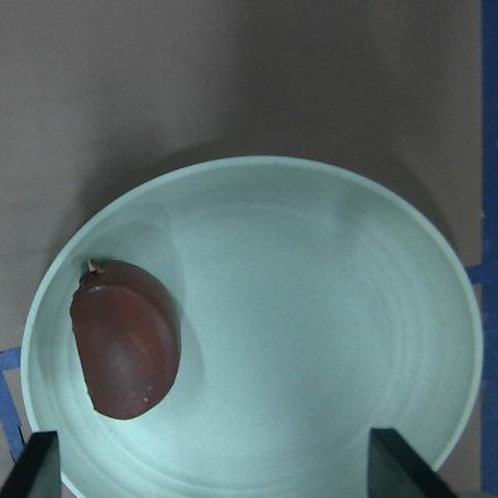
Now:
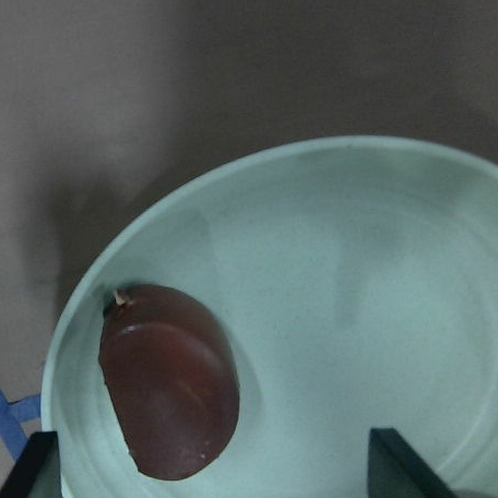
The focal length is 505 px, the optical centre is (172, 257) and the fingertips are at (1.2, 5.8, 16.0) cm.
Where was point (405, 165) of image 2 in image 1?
[325, 185]
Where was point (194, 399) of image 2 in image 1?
[142, 350]
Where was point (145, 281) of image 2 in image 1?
[116, 258]
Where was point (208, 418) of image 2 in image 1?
[152, 367]
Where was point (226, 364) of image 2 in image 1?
[171, 326]
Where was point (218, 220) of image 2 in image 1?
[178, 214]
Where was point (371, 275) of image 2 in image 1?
[298, 272]
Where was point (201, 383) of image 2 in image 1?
[148, 338]
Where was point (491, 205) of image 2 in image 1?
[393, 224]
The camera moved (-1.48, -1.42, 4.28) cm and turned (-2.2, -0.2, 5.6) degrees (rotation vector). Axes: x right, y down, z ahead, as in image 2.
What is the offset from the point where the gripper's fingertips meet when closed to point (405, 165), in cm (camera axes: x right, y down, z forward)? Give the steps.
In image 1: (325, 185)
Lens distortion: small
Corrected for the turn = (325, 185) rotated by (2.2, 0.2, -5.6) degrees = (319, 150)
Parallax in x = 319 - 405 = -86 px
Pixels from centre = 319 - 172 = 147 px
Depth = (focal length * move right - pixels from centre * move ahead) / parallax = (505 * (-1.48) - 147 * 4.28) / (-86) = (-747.4 - 629.16) / (-86) = -1376.56 / (-86) = 16.0 cm
Right of the camera = (x - centre x) * depth / focal length = (405 - 172) * 16.0 / 505 = 7.4 cm
Down from the camera = (y - centre y) * depth / focal length = (165 - 257) * 16.0 / 505 = -2.9 cm
Offset = (right, down, depth) - fingertips = (7.4, -2.9, 16.0) - (1.2, 5.8, 16.0) = (6.2, -8.7, 0.0) cm
Between the fingers? no
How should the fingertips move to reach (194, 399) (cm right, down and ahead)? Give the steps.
In image 1: (142, 350)
Lens distortion: small
Corrected for the turn = (142, 350) rotated by (2.2, 0.2, -5.6) degrees = (152, 332)
Parallax in y = 332 - 399 = -67 px
Pixels from centre = 332 - 257 = 75 px
Depth = (focal length * move down - pixels from centre * move ahead) / parallax = (505 * (-1.42) - 75 * 4.28) / (-67) = (-717.1 - 321) / (-67) = -1038.1 / (-67) = 15.5 cm
Right of the camera = (x - centre x) * depth / focal length = (194 - 172) * 15.5 / 505 = 0.7 cm
Down from the camera = (y - centre y) * depth / focal length = (399 - 257) * 15.5 / 505 = 4.4 cm
Offset = (right, down, depth) - fingertips = (0.7, 4.4, 15.5) - (1.2, 5.8, 16.0) = (-0.5, -1.4, -0.5) cm
Between the fingers? maybe
